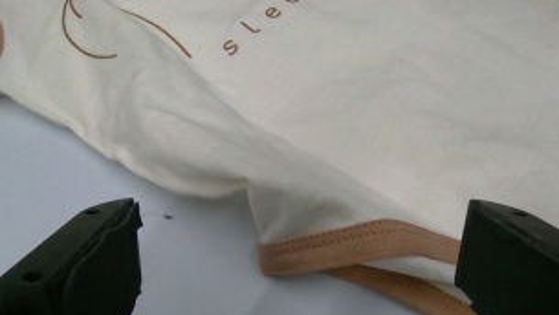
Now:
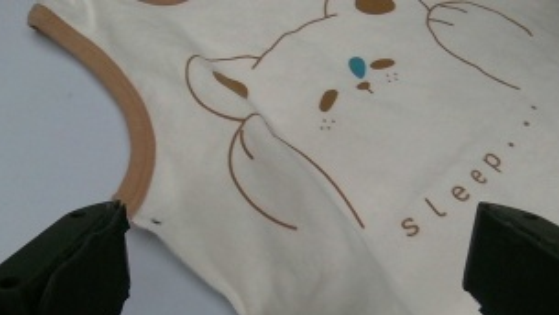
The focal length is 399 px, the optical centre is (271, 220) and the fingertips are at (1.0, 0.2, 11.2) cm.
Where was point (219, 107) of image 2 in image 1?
out of view
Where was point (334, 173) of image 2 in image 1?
[157, 18]
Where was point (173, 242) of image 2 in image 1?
[23, 98]
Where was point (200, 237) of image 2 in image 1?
[44, 88]
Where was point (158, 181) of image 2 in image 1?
[8, 57]
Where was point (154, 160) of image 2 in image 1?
[3, 42]
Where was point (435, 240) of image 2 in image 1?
[252, 52]
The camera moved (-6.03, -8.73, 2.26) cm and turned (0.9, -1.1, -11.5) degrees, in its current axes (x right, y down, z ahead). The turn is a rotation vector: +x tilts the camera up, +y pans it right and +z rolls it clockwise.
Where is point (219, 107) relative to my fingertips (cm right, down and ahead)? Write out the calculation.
In image 1: out of view, so can't triangulate
Depth by eye ≈ 19.9 cm
Right of the camera = (x - centre x) * depth / focal length = (219 - 271) * 19.9 / 399 = -2.6 cm
Down from the camera = (y - centre y) * depth / focal length = (107 - 220) * 19.9 / 399 = -5.6 cm
From the fingertips = (right, down, depth) - fingertips = (-2.6, -5.6, 19.9) - (1.0, 0.2, 11.2) = (-3.6, -5.8, 8.7) cm
Between the fingers? no
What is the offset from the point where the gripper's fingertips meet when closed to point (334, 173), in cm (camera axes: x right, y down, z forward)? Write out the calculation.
In image 1: (157, 18)
Lens distortion: small
With the camera's turn undone = (157, 18) rotated by (-0.9, 1.1, 11.5) degrees = (207, 9)
Shift in y = 9 - 173 = -164 px
Pixels from centre = 9 - 220 = -211 px
Depth = (focal length * move down - pixels from centre * move ahead) / shift = (399 * (-8.73) - (-211) * 2.26) / (-164) = (-3483.27 - (-476.86)) / (-164) = -3006.41 / (-164) = 18.3 cm
Right of the camera = (x - centre x) * depth / focal length = (334 - 271) * 18.3 / 399 = 2.9 cm
Down from the camera = (y - centre y) * depth / focal length = (173 - 220) * 18.3 / 399 = -2.2 cm
From the fingertips = (right, down, depth) - fingertips = (2.9, -2.2, 18.3) - (1.0, 0.2, 11.2) = (1.9, -2.4, 7.1) cm
Between the fingers? no
